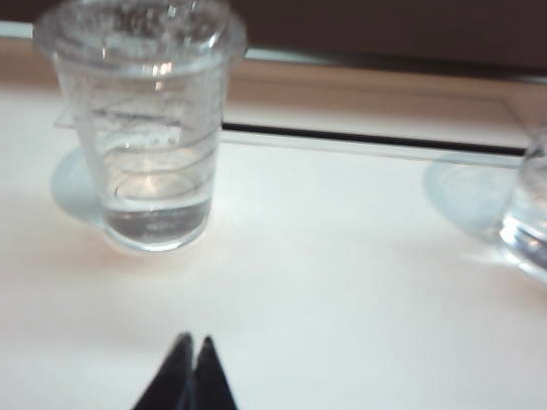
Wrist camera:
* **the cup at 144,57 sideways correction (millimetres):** left 32
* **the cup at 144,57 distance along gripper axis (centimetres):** 12.4
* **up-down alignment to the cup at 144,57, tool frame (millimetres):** up 28
